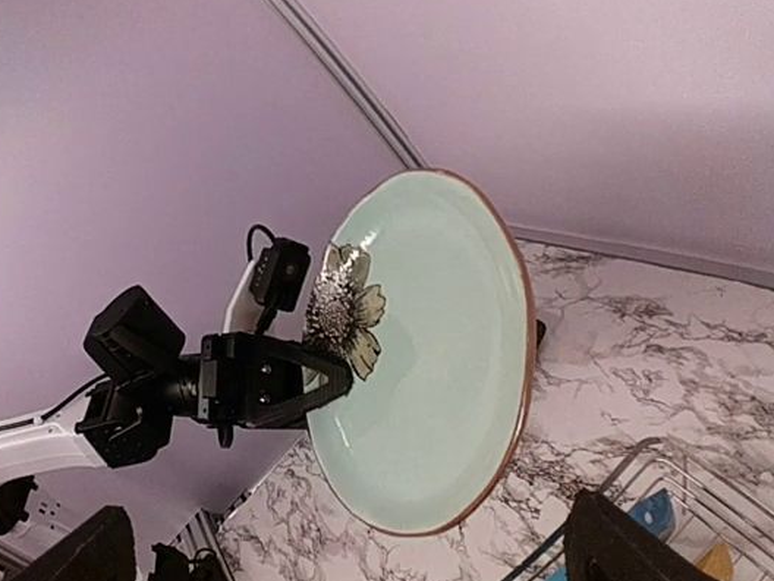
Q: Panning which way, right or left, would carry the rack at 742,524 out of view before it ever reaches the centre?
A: left
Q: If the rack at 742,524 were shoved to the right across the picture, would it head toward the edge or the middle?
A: the edge
